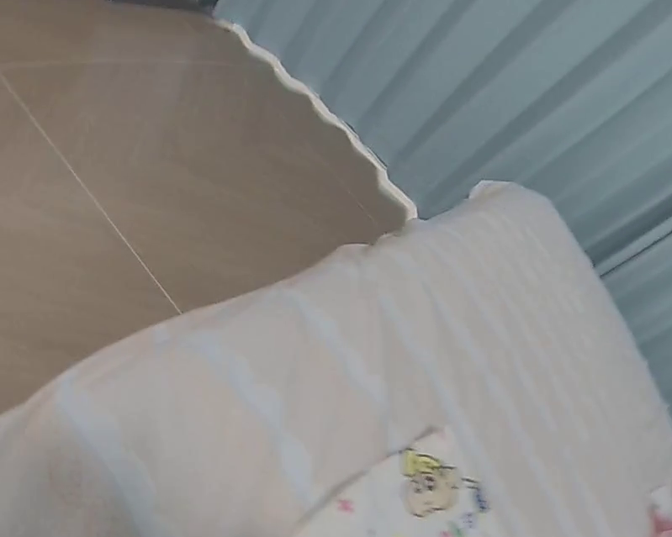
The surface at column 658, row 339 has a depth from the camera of 123cm.
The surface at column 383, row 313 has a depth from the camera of 32cm.
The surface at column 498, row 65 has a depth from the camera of 132cm.
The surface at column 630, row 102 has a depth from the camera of 115cm.
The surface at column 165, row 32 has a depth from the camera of 136cm.
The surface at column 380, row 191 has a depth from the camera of 154cm.
